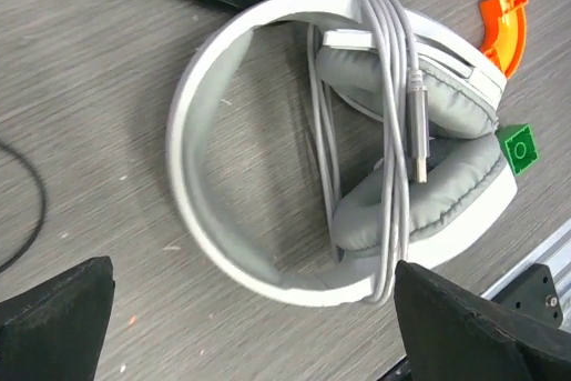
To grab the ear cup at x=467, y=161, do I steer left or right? right
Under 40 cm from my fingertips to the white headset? yes
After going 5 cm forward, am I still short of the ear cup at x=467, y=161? yes
